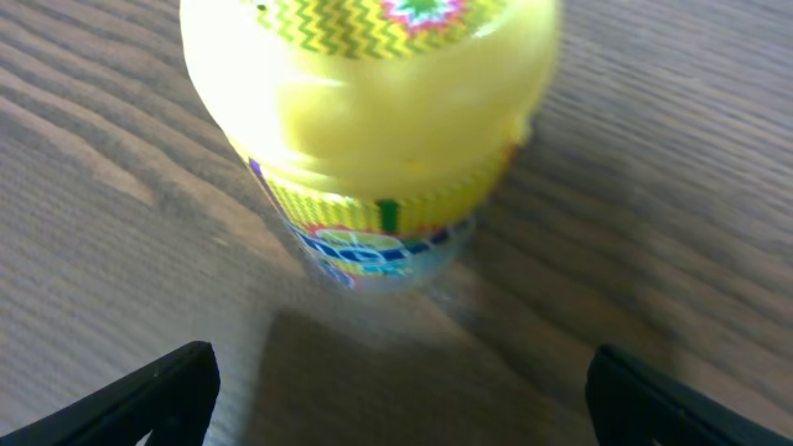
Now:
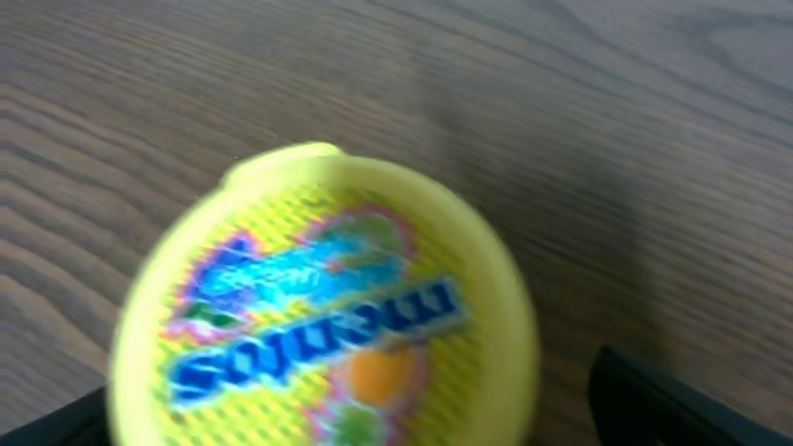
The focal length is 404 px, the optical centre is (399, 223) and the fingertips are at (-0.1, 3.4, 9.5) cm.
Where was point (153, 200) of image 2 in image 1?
[179, 55]
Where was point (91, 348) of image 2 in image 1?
[127, 178]
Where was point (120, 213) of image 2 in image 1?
[148, 66]
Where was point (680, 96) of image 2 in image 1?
out of view
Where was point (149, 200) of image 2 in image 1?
[176, 54]
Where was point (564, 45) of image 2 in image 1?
out of view
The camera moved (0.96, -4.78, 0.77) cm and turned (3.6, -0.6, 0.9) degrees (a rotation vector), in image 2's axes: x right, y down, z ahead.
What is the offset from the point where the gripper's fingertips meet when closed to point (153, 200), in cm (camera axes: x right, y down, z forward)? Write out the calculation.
Same point in image 1: (179, 55)
Lens distortion: small
Without the rotation = (179, 55) rotated by (-3.6, 0.6, -0.9) degrees = (187, 88)
Parallax in y = 88 - 200 = -112 px
Pixels from centre = 88 - 223 = -135 px
Depth = (focal length · move down - pixels from centre · move ahead) / parallax = (404 · (-4.78) - (-135) · 0.77) / (-112) = (-1931.12 - (-103.95)) / (-112) = -1827.17 / (-112) = 16.3 cm
Right of the camera ≈ -10.1 cm
Down from the camera ≈ -0.9 cm
Offset = (right, down, depth) - fingertips = (-10.1, -0.9, 16.3) - (-0.1, 3.4, 9.5) = (-10.0, -4.3, 6.8) cm
Is that point where the fingertips would close? no
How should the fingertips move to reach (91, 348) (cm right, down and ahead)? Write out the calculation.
Same point in image 1: (127, 178)
Lens distortion: small
Without the rotation = (127, 178) rotated by (-3.6, 0.6, -0.9) degrees = (134, 208)
Parallax in y = 208 - 348 = -140 px
Pixels from centre = 208 - 223 = -15 px
Depth = (focal length · move down - pixels from centre · move ahead) / parallax = (404 · (-4.78) - (-15) · 0.77) / (-140) = (-1931.12 - (-11.55)) / (-140) = -1919.57 / (-140) = 13.7 cm
Right of the camera ≈ -10.6 cm
Down from the camera ≈ 4.3 cm
Offset = (right, down, depth) - fingertips = (-10.6, 4.3, 13.7) - (-0.1, 3.4, 9.5) = (-10.5, 0.9, 4.2) cm
Is that point where the fingertips would close? no
